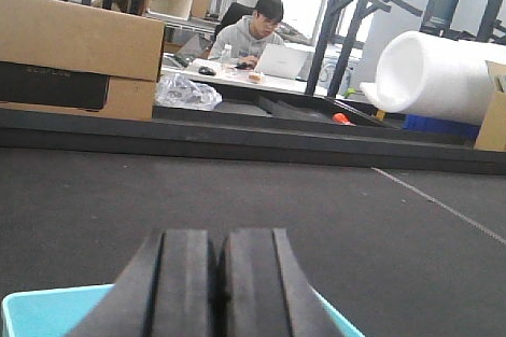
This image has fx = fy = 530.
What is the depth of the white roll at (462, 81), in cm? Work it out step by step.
True size ≈ 28.4 cm
Edges: (457, 120), (468, 43)
Size in the image = sqrt((468 - 457)^2 + (120 - 43)^2) = 78 px
Depth = focal length * true size / size in the image = 530 * 28.4 / 78 = 193.0 cm
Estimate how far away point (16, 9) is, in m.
1.045
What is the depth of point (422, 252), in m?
0.981
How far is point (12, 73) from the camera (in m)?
1.076
